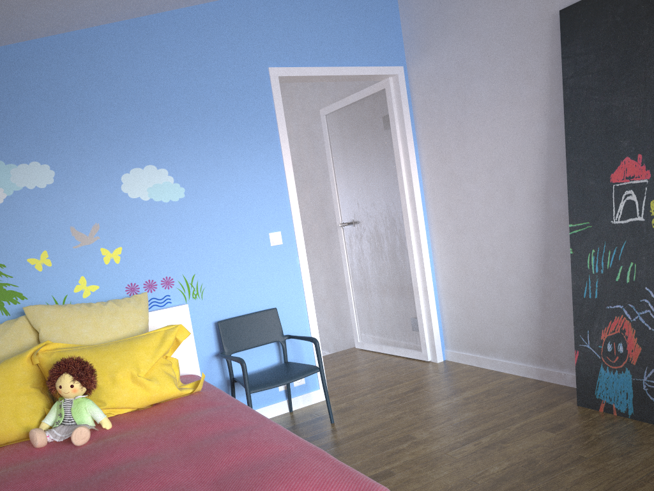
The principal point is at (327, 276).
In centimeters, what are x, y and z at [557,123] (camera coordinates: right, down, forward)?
(123, -81, 301)

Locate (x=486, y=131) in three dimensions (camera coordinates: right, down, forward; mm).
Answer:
(973, -887, 3455)

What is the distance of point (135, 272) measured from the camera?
3.12 metres

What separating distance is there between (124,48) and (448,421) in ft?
8.74

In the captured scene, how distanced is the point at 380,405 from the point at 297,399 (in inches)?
21.1

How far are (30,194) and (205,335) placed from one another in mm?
1183

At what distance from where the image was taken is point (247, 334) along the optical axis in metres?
3.36

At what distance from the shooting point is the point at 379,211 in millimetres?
4363

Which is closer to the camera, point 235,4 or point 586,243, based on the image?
point 586,243

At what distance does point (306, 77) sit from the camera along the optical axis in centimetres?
362

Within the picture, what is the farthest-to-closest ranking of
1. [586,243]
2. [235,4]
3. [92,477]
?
[235,4] → [586,243] → [92,477]

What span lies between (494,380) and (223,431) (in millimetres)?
2090

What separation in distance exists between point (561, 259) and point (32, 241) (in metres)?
2.81

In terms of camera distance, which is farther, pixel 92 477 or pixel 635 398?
pixel 635 398

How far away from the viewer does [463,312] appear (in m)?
3.93

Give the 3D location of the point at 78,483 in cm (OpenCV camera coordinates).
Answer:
(-79, 65, 179)

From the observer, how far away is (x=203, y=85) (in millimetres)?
3285

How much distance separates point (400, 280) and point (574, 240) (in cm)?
160

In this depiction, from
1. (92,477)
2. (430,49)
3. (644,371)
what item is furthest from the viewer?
(430,49)

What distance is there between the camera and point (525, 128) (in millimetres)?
3201

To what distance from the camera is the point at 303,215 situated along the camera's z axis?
227 inches

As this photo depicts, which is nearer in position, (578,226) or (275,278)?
(578,226)

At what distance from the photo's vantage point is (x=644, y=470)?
2217mm
